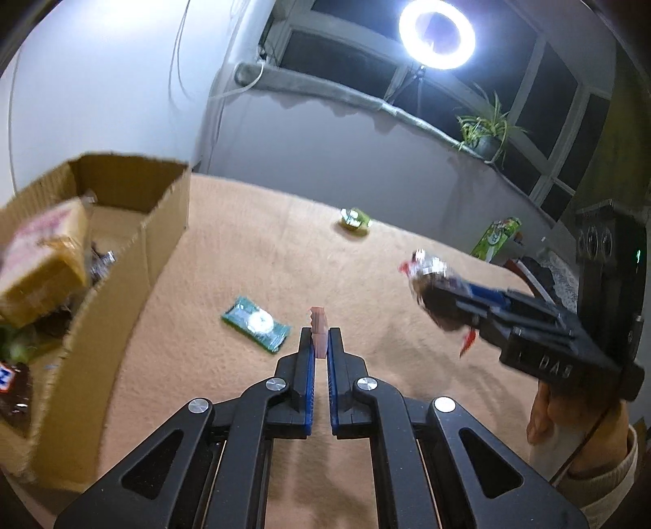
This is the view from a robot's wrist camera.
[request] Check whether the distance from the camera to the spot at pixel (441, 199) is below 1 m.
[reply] Yes.
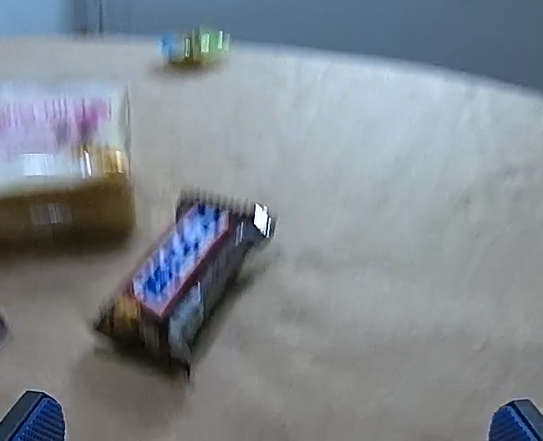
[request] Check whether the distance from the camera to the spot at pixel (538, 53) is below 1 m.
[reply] Yes.
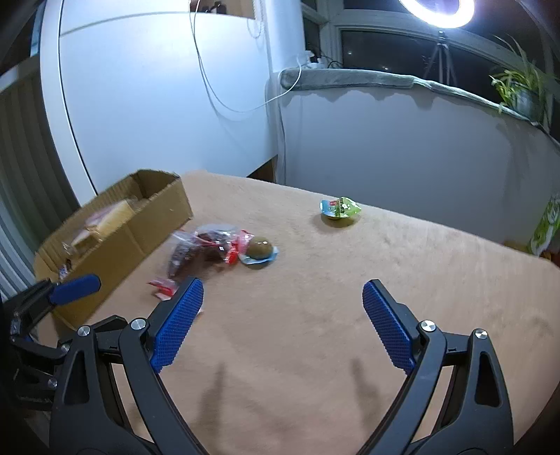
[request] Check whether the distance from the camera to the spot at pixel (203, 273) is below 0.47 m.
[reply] Yes.
